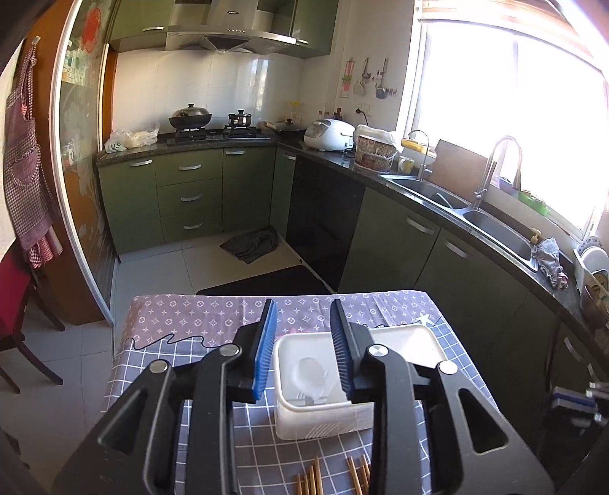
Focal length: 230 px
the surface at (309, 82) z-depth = 1777 millimeters
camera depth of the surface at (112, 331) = 926 millimeters
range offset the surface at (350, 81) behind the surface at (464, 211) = 662 millimeters
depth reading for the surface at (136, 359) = 257 millimeters
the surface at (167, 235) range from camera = 1507 millimeters
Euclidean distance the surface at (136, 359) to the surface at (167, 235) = 1475 millimeters
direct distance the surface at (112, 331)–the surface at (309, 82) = 2459 millimeters
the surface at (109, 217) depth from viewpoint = 1165 millimeters
